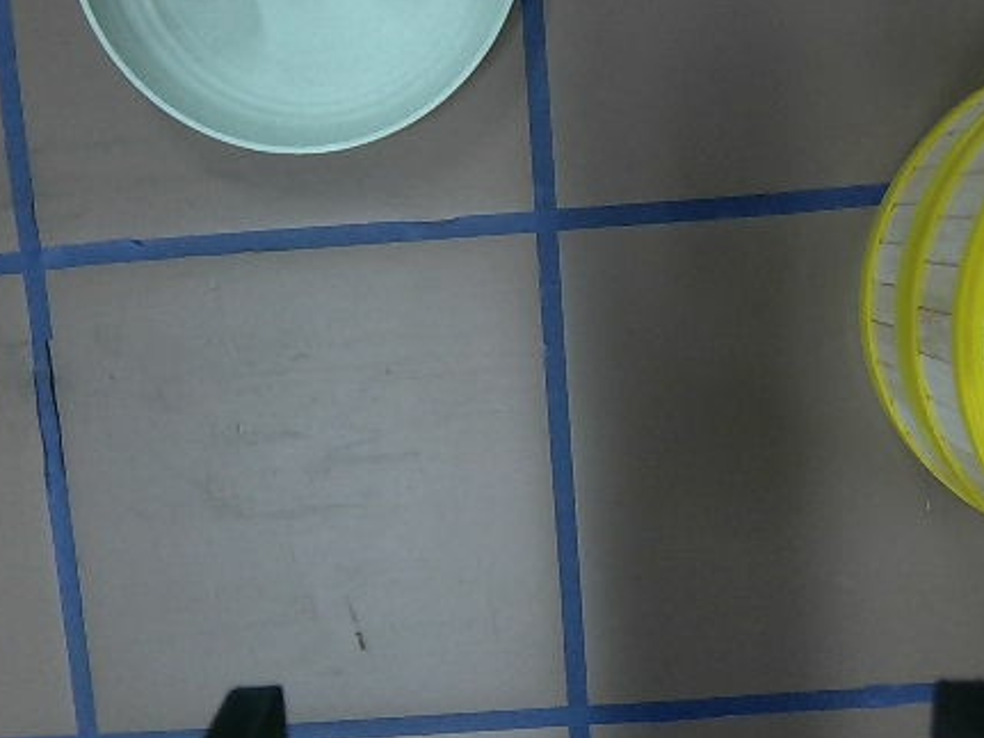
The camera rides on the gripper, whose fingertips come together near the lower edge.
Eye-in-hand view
how much do we translate the arm in the plane at right angles to the fingers to target the pale green plate at pixel (343, 33)
Reply in plain English. Needs 93 mm left and 157 mm up to point at the pale green plate at pixel (343, 33).
Along the gripper's forward direction, how far do the fingertips have left to the pale green plate at pixel (343, 33)? Tell me briefly. Approximately 337 mm.
